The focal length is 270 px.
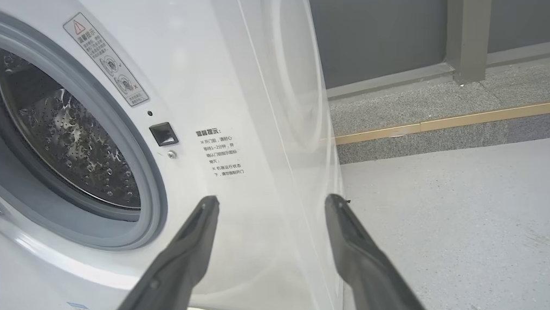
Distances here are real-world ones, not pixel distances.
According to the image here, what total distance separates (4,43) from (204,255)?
0.304m

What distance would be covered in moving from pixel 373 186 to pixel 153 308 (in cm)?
81.5

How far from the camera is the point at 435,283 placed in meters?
0.525

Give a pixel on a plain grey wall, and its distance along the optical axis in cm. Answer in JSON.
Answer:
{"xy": [388, 18], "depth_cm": 93.2}

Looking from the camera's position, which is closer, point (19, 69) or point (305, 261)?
point (305, 261)

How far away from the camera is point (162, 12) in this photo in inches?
6.95

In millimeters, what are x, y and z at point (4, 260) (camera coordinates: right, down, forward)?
(-517, 201, 473)

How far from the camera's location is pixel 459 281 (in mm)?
514

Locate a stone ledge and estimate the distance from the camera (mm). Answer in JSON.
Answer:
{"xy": [414, 105], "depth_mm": 891}

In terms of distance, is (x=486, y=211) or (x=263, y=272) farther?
(x=486, y=211)

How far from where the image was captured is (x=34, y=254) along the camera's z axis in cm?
45.9

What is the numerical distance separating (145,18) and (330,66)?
94.2cm

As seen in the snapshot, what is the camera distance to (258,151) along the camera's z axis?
8.81 inches

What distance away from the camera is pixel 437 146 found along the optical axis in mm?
845

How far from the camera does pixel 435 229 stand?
631 millimetres

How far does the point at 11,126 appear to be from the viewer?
15.52 inches

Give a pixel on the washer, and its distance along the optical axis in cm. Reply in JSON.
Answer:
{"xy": [274, 105], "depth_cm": 25.4}

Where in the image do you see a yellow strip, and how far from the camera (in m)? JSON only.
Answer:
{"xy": [469, 119], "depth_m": 0.784}

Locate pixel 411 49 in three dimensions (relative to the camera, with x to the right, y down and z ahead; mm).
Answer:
(491, -381, 972)

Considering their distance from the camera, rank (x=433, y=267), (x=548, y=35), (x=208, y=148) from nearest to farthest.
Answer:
(x=208, y=148) < (x=433, y=267) < (x=548, y=35)

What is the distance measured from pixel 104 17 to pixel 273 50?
0.146 metres
